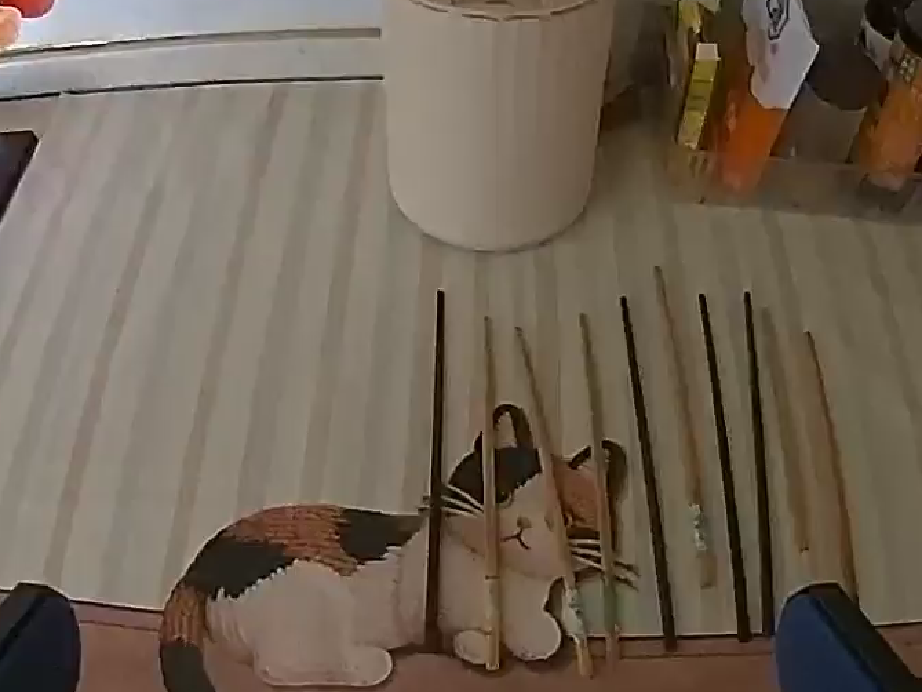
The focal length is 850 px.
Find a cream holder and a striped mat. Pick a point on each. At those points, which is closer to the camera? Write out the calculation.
Cream holder: at (498, 79), depth ≈ 45.5 cm
Striped mat: at (171, 345), depth ≈ 53.9 cm
Depths: 45.5 < 53.9
Closer to the camera: cream holder
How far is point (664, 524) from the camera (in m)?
0.47
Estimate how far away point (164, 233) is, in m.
0.59
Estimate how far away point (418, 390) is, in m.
0.52
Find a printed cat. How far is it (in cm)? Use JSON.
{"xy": [378, 579], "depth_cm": 45.7}
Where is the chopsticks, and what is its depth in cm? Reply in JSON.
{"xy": [640, 469], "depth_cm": 48.9}
